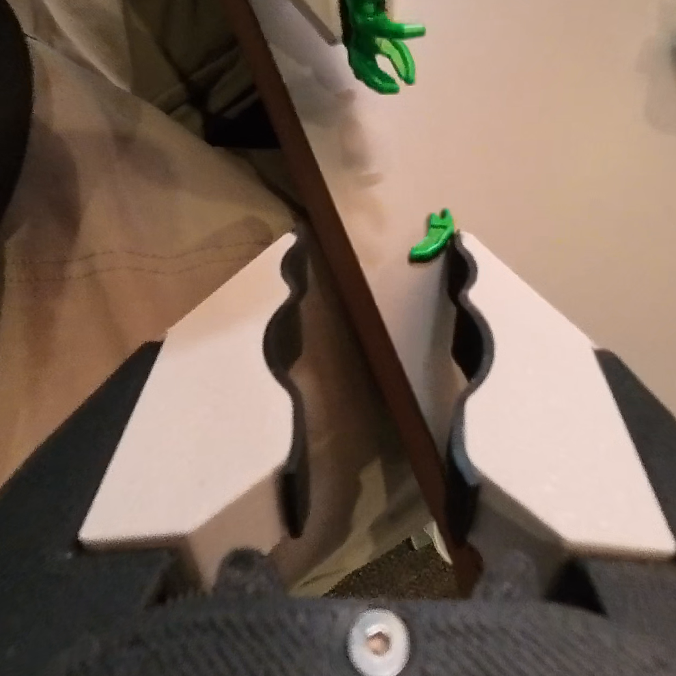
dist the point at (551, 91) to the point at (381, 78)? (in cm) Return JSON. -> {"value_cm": 7.3}
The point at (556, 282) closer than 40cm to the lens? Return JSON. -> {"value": true}
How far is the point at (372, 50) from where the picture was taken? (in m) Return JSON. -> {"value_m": 0.124}
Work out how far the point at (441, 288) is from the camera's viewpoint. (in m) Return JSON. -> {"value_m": 0.148}
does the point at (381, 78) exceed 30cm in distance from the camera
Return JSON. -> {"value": false}
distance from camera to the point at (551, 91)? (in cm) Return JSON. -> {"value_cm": 16.6}
